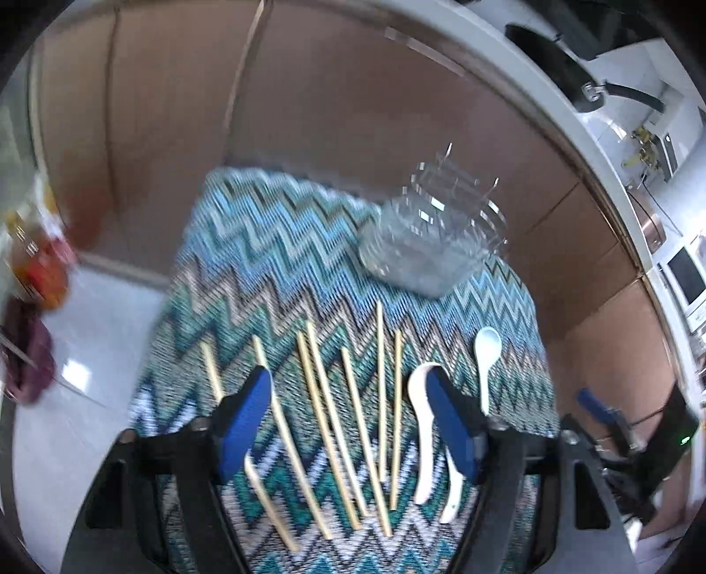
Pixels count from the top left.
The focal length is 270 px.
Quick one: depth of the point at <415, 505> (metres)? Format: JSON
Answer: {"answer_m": 0.199}
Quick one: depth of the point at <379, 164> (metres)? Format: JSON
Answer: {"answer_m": 0.372}
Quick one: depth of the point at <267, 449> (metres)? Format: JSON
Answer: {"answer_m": 0.187}
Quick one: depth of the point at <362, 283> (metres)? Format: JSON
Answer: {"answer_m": 0.326}
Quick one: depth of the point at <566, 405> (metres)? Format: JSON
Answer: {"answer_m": 0.709}
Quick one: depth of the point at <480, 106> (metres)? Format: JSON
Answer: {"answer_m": 0.274}
